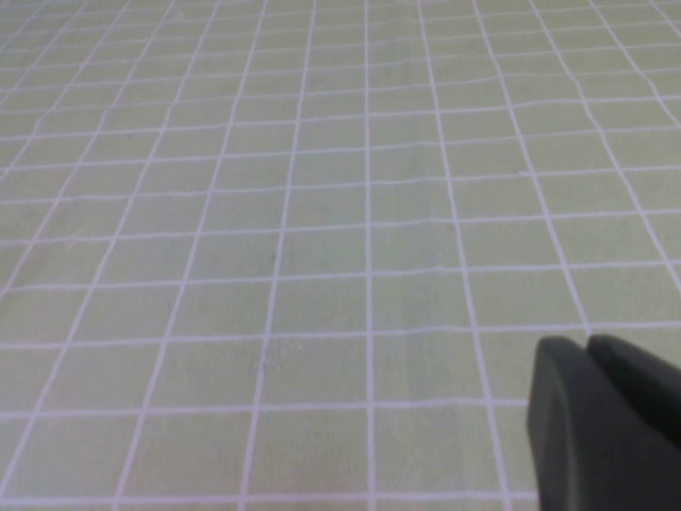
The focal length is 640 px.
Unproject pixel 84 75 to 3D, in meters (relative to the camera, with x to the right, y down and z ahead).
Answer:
(-0.220, -0.169, 0.564)

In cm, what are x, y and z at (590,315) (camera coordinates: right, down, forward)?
(11.7, 2.2, 30.2)

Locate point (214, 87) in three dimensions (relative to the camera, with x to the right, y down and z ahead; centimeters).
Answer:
(-10.0, -14.7, 52.5)

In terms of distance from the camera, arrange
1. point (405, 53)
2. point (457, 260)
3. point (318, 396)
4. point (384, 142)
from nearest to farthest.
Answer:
point (318, 396) < point (457, 260) < point (384, 142) < point (405, 53)

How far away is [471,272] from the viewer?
1.087 feet

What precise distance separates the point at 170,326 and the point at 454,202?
0.579ft

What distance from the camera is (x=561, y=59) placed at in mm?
509

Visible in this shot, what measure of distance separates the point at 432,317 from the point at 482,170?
0.439ft

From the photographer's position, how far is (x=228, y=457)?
25.7 centimetres

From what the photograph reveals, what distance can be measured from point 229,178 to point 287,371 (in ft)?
0.571

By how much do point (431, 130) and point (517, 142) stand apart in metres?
0.059

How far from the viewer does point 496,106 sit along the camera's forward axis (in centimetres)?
46.2

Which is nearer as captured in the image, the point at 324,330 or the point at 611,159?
the point at 324,330

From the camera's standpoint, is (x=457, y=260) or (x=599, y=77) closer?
(x=457, y=260)

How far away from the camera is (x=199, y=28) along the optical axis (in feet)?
2.068

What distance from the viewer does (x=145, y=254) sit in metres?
0.363

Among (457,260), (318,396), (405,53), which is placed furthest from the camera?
(405,53)

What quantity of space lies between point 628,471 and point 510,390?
206mm

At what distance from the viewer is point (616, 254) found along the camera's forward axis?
0.332m

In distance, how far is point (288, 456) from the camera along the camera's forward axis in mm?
256

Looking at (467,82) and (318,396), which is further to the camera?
(467,82)

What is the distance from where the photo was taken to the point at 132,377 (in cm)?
29.2

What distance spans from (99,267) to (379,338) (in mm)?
164
